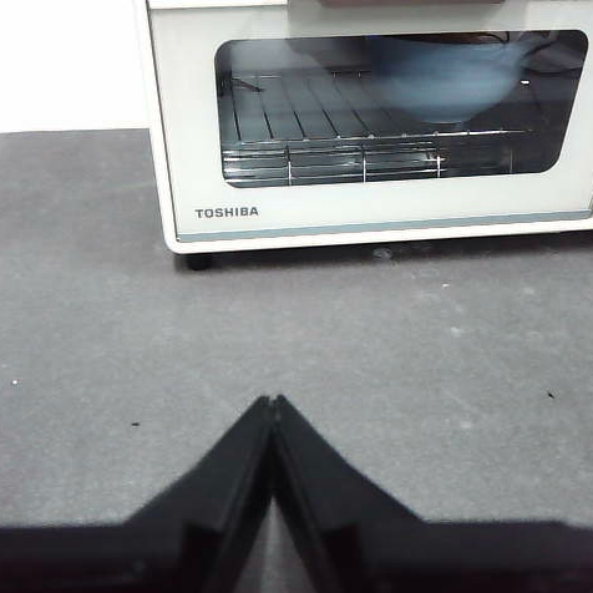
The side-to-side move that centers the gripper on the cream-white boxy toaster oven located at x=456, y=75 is 106 mm right.
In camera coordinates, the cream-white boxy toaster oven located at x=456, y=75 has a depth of 329 mm.
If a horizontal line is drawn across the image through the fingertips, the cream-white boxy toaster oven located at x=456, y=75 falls above it.
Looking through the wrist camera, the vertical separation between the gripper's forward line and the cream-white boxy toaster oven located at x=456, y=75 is 78 mm up.
